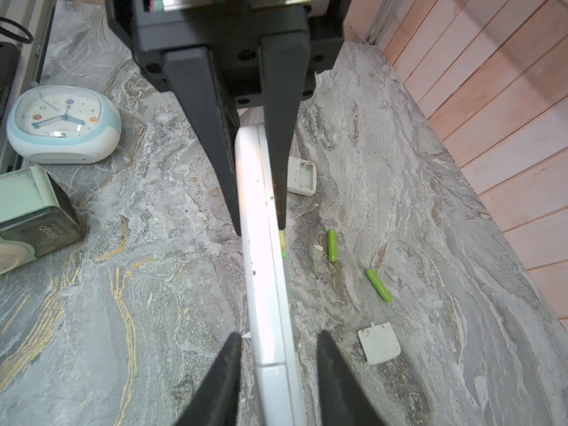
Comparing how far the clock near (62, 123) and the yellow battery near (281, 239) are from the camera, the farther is the clock.
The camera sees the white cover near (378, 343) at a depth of 28.7 cm.
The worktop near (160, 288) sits 25.0 cm from the camera.
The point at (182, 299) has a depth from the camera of 25.2 cm.
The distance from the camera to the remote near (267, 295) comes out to 8.8 cm.
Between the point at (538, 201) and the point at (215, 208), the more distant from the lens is the point at (538, 201).
